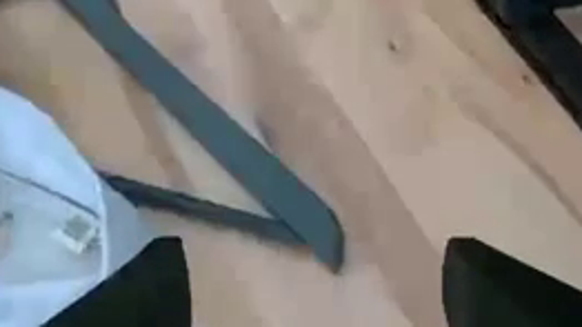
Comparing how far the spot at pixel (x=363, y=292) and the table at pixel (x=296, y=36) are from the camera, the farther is the table at pixel (x=296, y=36).
